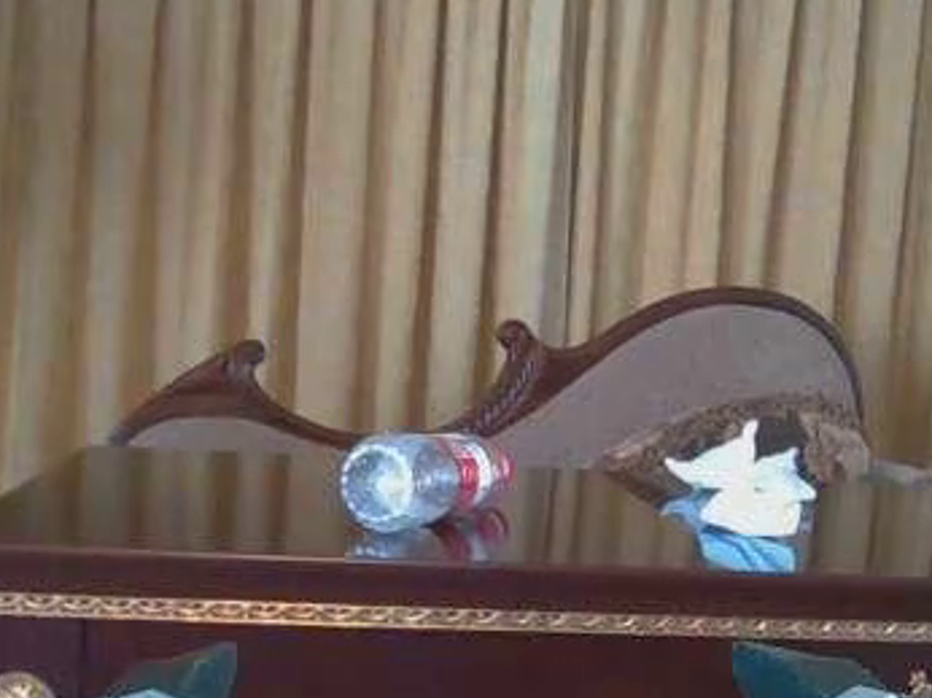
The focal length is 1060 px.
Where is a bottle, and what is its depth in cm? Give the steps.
Position in the image: (405, 483)
Edges: (425, 435), (425, 524)
Size in pixels = 524 - 435 = 89 px
Real size ≈ 5.9 cm
Distance from the camera = focal length · real size / size in pixels = 1060 · 5.9 / 89 = 70.3 cm
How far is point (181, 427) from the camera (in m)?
2.139
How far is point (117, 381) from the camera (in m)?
2.733
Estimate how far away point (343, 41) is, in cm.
271.4
